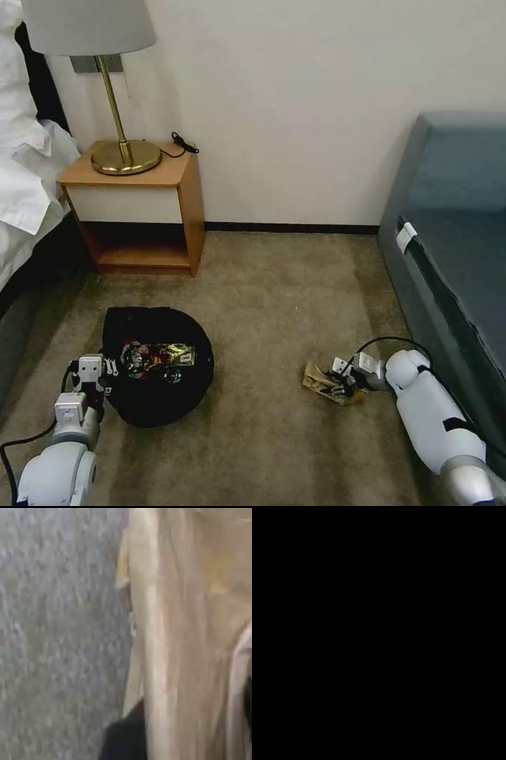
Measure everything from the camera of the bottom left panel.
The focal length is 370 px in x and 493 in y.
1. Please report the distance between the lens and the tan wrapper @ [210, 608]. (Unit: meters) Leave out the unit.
0.123
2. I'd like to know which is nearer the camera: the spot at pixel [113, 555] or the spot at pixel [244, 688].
spot at pixel [244, 688]
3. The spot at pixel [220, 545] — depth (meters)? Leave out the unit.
0.123
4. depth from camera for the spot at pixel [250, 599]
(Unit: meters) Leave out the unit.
0.128
